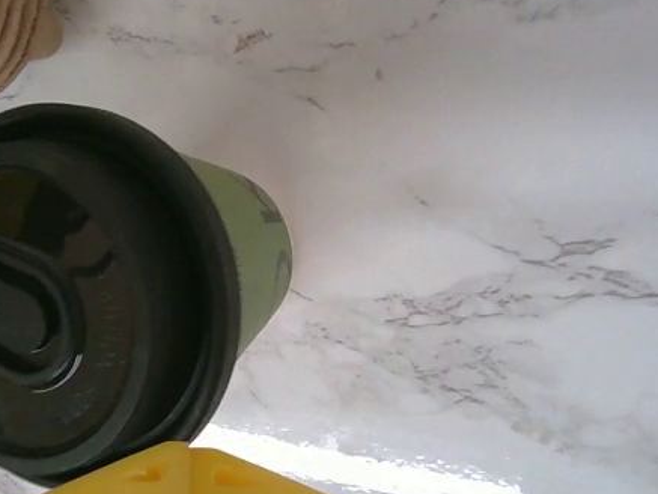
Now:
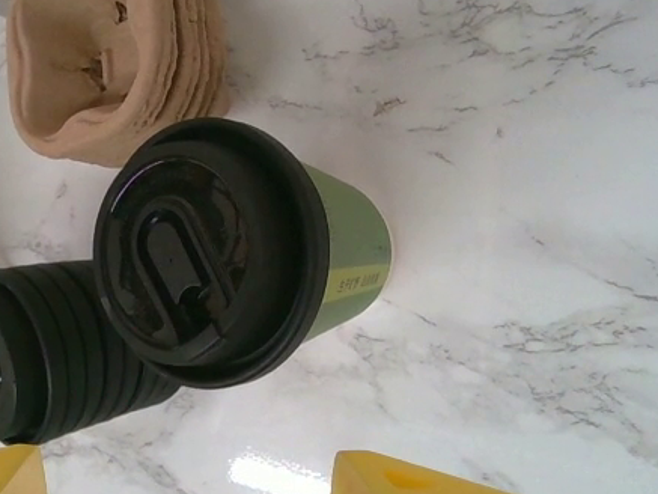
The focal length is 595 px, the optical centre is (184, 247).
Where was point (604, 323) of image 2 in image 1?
[489, 291]
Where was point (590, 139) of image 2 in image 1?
[478, 82]
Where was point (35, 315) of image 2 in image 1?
out of view
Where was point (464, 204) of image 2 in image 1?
[340, 159]
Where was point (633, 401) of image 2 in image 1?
[517, 374]
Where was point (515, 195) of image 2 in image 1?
[397, 148]
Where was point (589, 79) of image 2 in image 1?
[477, 11]
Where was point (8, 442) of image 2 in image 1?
out of view
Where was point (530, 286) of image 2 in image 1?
[413, 253]
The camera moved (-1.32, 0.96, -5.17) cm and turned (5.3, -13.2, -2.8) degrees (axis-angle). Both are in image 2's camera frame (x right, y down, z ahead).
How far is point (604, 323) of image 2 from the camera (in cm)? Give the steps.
In image 1: (489, 291)
Lens distortion: small
Corrected for the turn = (489, 291) rotated by (-5.3, 13.2, 2.8) degrees = (691, 381)
Parallax in x = 691 - 604 = 87 px
Pixels from centre = 691 - 184 = 507 px
Depth = (focal length * move right - pixels from centre * move ahead) / parallax = (595 * (-1.32) - 507 * (-5.17)) / 87 = (-785.4 - (-2621.19)) / 87 = 1835.79 / 87 = 21.1 cm
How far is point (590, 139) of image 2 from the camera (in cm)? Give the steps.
In image 1: (478, 82)
Lens distortion: small
Corrected for the turn = (478, 82) rotated by (-5.3, 13.2, 2.8) degrees = (673, 139)
Parallax in x = 673 - 590 = 83 px
Pixels from centre = 673 - 184 = 489 px
Depth = (focal length * move right - pixels from centre * move ahead) / parallax = (595 * (-1.32) - 489 * (-5.17)) / 83 = (-785.4 - (-2528.13)) / 83 = 1742.73 / 83 = 21.0 cm
